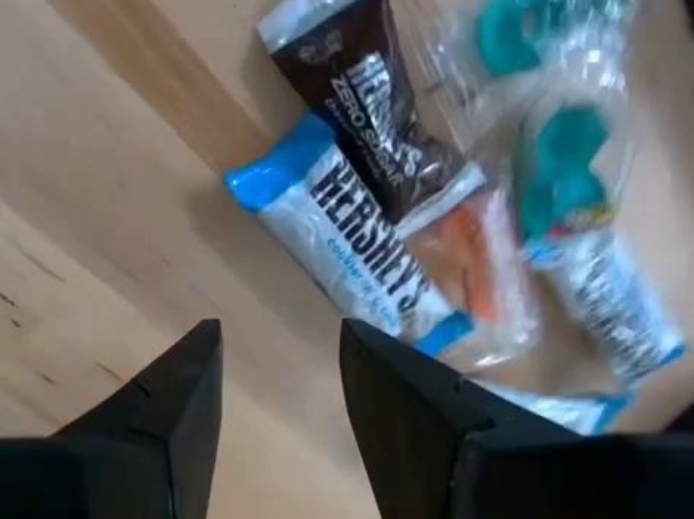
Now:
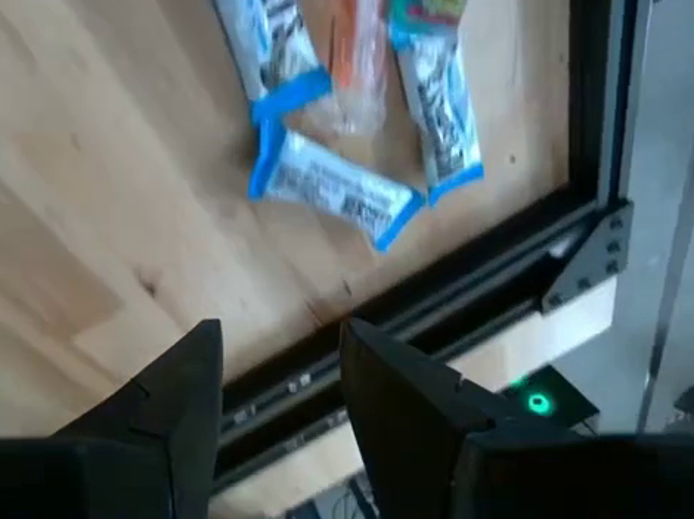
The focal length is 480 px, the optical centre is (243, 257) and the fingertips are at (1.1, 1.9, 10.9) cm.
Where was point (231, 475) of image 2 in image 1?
out of view
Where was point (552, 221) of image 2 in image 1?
out of view
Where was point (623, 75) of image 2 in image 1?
out of view
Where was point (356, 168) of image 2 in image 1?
[525, 396]
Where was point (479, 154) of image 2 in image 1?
[676, 330]
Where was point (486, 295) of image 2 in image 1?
out of view
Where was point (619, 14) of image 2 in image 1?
out of view
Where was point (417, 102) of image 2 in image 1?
[578, 308]
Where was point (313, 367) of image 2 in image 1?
out of view
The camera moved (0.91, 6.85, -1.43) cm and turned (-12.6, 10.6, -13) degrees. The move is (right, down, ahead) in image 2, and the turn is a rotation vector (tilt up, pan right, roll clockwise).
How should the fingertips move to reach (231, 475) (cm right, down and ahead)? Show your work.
Same point in image 1: out of view, so can't triangulate
Depth by eye: about 31.5 cm
Right of the camera = (x - centre x) * depth / focal length = (231 - 243) * 31.5 / 480 = -0.8 cm
Down from the camera = (y - centre y) * depth / focal length = (475 - 257) * 31.5 / 480 = 14.3 cm
Offset = (right, down, depth) - fingertips = (-0.8, 14.3, 31.5) - (1.1, 1.9, 10.9) = (-1.9, 12.4, 20.6) cm
Between the fingers? no
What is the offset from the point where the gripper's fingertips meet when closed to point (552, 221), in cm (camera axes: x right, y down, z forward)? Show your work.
Same point in image 1: out of view, so can't triangulate
Depth by eye: about 26.9 cm
Right of the camera: about 17.5 cm
Down from the camera: about -2.0 cm
Offset = (right, down, depth) - fingertips = (17.5, -2.0, 26.9) - (1.1, 1.9, 10.9) = (16.4, -3.9, 16.0) cm
Between the fingers? no
